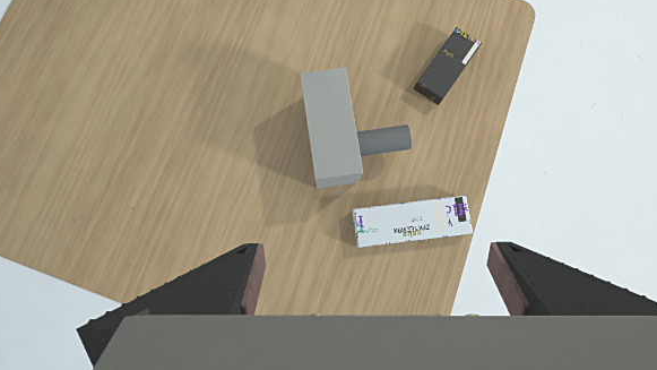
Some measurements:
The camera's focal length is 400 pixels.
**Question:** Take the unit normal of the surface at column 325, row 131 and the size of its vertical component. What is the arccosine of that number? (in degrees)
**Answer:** 0

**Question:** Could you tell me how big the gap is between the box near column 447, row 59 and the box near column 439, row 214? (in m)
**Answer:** 0.068

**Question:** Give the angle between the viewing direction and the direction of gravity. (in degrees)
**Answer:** 8

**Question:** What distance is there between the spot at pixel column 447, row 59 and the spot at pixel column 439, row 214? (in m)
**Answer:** 0.111

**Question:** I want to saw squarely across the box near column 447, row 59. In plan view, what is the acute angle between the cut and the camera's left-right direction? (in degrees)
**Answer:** 34

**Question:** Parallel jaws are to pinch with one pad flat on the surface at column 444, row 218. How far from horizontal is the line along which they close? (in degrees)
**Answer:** 90

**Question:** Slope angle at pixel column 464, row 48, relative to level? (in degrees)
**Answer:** 0

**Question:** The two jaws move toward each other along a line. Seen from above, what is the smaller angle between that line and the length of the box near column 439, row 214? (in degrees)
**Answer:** 6

